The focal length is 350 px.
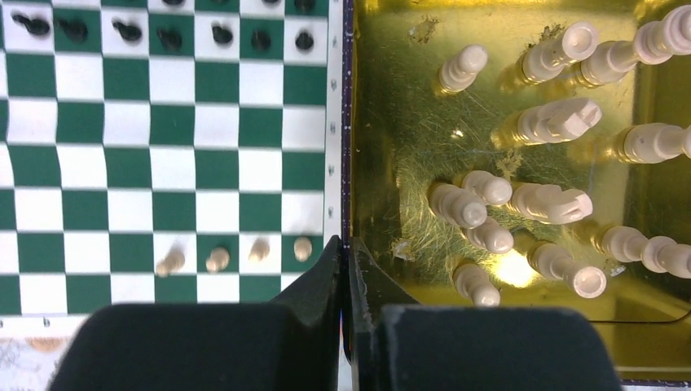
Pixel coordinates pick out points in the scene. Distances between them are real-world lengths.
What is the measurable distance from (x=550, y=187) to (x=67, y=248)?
367 mm

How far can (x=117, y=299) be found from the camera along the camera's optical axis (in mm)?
308

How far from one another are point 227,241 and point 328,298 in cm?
25.1

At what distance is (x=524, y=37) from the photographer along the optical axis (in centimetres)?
17.7

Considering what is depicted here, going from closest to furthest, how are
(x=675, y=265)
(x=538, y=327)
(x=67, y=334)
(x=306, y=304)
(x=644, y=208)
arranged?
1. (x=538, y=327)
2. (x=306, y=304)
3. (x=675, y=265)
4. (x=644, y=208)
5. (x=67, y=334)

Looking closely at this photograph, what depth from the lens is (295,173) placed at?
309 mm

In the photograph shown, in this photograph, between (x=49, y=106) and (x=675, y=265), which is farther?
(x=49, y=106)

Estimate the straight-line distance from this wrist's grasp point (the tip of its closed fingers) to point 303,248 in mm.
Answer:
167

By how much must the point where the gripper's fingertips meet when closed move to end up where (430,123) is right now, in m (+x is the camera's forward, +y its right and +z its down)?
(0.030, 0.042, -0.057)

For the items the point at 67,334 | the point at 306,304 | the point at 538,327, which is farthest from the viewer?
the point at 67,334

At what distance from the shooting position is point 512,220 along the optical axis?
18.2cm

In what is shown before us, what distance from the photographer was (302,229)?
0.315 meters

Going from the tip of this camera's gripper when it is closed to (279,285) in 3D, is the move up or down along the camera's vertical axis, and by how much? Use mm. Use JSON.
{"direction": "down", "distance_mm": 59}

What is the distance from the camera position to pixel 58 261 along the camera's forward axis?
0.988 ft

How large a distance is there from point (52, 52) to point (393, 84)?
291mm

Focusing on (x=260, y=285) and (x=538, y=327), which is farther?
(x=260, y=285)

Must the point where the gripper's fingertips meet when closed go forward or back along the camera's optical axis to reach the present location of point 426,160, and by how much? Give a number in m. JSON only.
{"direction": "forward", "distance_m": 0.031}

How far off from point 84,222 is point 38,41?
15.1 centimetres

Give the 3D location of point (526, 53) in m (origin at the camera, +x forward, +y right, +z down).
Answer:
(0.175, 0.089, -0.073)

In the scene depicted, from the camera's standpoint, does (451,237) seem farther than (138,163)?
No

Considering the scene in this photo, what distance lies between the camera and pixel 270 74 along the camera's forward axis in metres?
0.299

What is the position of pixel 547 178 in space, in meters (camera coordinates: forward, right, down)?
(0.181, 0.103, -0.011)

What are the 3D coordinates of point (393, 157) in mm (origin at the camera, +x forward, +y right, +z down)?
(179, 22, -21)

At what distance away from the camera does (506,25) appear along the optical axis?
17.7 centimetres

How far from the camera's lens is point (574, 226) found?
7.15 inches

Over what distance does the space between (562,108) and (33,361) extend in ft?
1.455

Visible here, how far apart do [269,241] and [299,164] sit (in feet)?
0.242
